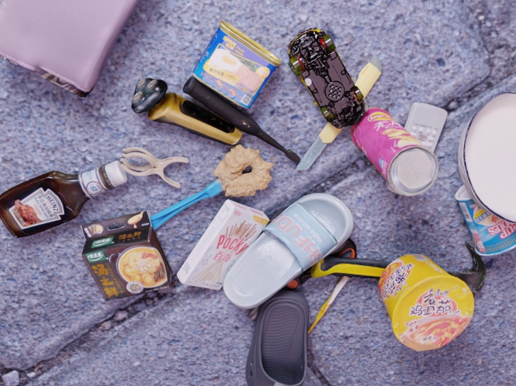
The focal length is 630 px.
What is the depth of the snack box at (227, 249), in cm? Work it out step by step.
Edges: (249, 206), (193, 286)
True size parallel to the image plane ≈ 15.8 cm
Apparent size = √((249 - 193)² + (286 - 206)²) = 98 px
Distance from the camera = focal length × true size / apparent size = 630 × 15.8 / 98 = 101.6 cm
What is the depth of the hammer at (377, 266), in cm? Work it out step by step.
Edges: (305, 272), (483, 285)
True size parallel to the image plane ≈ 31.0 cm
Apparent size = √((483 - 305)² + (285 - 272)²) = 178 px
Distance from the camera = focal length × true size / apparent size = 630 × 31.0 / 178 = 109.7 cm
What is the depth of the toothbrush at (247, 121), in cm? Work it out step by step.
Edges: (185, 82), (300, 159)
True size parallel to the image plane ≈ 20.7 cm
Apparent size = √((300 - 185)² + (159 - 82)²) = 138 px
Distance from the camera = focal length × true size / apparent size = 630 × 20.7 / 138 = 94.5 cm
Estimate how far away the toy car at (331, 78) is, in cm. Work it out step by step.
Edges: (301, 32), (352, 125)
True size parallel to the image plane ≈ 15.7 cm
Apparent size = √((352 - 301)² + (125 - 32)²) = 106 px
Distance from the camera = focal length × true size / apparent size = 630 × 15.7 / 106 = 93.3 cm
